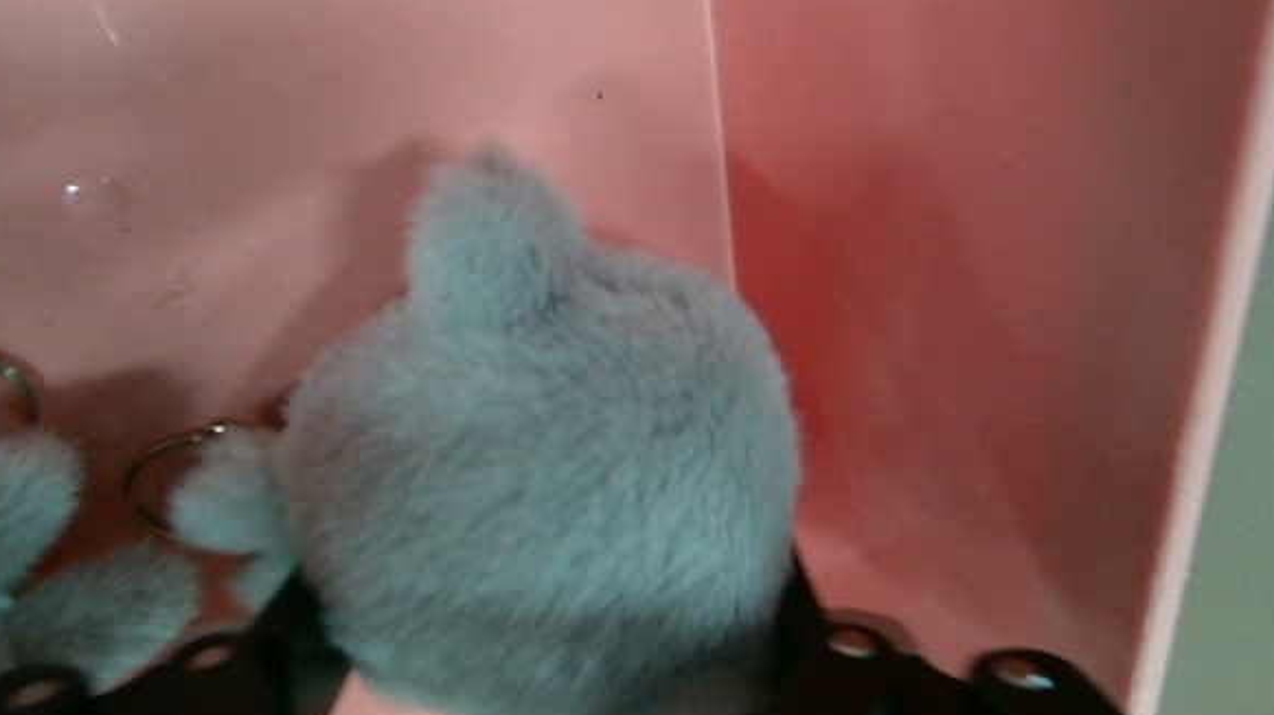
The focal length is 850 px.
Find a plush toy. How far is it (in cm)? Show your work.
Pixel: (525, 485)
Opposite edges: (393, 696), (697, 271)
Size in the image = sqrt((697 - 393)^2 + (696 - 271)^2) = 523 px
Physical size ≈ 7.4 cm
Depth = focal length * physical size / size in the image = 850 * 7.4 / 523 = 12.0 cm
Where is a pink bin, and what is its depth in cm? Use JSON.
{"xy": [891, 18], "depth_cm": 11.1}
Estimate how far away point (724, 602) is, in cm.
11.1
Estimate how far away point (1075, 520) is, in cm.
10.5
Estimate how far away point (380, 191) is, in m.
0.150
